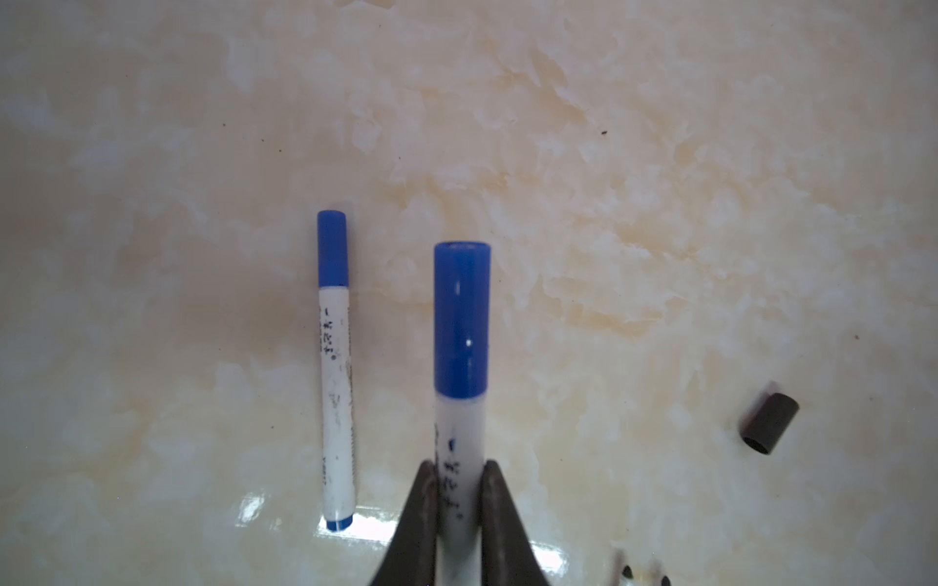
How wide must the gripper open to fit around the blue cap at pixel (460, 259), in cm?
1.3 centimeters
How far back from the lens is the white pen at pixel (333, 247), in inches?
6.1 inches
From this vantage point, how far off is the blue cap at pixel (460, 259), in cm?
7.2 centimeters
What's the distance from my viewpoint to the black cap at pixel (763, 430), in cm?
19.2 centimeters
